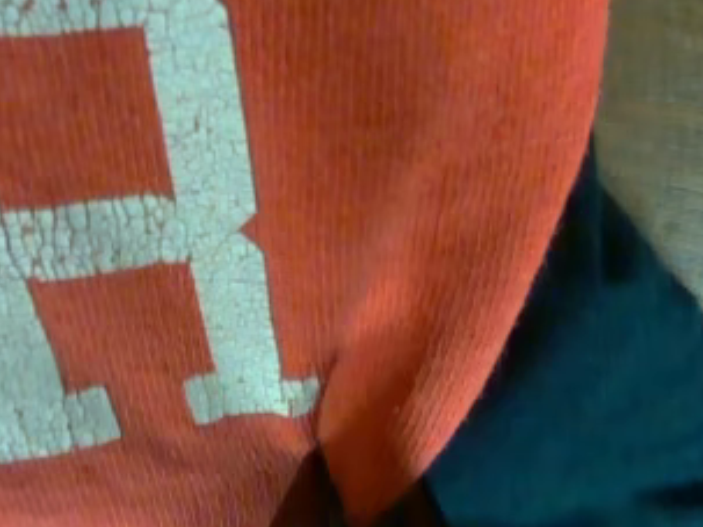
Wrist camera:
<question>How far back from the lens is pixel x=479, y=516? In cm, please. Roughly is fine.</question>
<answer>10</answer>
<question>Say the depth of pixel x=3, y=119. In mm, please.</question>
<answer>64</answer>
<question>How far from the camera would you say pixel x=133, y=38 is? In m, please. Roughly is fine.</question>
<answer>0.06</answer>
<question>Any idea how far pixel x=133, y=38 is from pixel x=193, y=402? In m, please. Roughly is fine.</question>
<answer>0.04</answer>
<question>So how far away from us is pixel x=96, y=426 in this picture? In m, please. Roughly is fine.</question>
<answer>0.08</answer>
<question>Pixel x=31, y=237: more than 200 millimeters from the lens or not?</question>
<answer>nope</answer>
